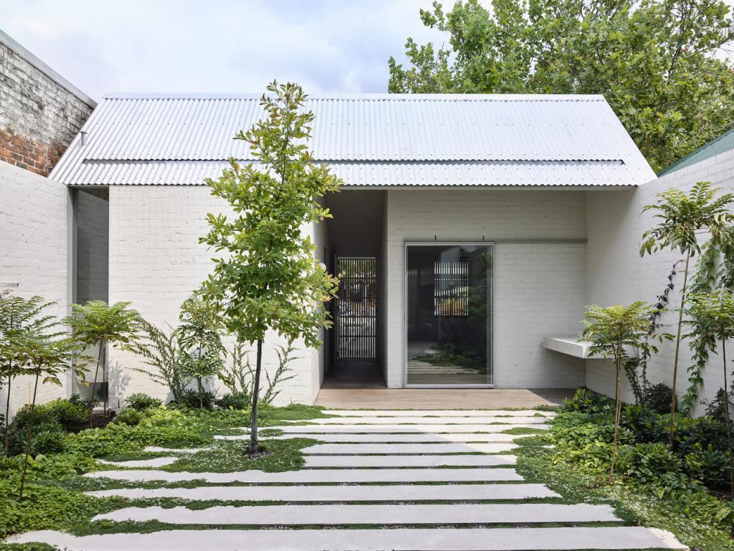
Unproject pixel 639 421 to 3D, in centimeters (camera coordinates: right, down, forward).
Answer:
(261, 140, 521)

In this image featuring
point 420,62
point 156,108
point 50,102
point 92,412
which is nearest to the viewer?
point 92,412

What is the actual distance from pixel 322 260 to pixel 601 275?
4.24 meters

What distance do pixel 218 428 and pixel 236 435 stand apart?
0.38 meters

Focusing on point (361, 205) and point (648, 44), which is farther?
point (648, 44)

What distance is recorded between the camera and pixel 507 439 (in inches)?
216

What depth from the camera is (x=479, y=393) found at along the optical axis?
797cm

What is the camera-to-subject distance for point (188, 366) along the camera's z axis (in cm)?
639

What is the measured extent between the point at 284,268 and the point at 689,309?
3214 mm

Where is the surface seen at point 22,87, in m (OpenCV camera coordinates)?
(-4.16, -2.26, 6.58)

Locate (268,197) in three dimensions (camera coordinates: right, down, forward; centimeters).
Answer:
(-83, -66, 459)

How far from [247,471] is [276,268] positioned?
167 cm

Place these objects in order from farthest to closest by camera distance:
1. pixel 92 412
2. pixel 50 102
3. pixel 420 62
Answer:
pixel 420 62 → pixel 50 102 → pixel 92 412

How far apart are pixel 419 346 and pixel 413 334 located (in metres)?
0.21

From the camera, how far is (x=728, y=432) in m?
3.89

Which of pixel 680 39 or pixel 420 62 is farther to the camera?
pixel 420 62

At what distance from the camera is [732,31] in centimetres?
1527

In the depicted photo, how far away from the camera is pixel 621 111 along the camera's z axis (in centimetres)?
1375

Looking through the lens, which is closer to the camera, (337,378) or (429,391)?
(429,391)

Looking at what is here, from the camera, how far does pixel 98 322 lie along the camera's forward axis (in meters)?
5.88

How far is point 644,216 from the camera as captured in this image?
22.2ft

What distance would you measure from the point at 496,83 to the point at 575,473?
45.9ft

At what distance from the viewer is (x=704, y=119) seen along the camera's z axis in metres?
13.9
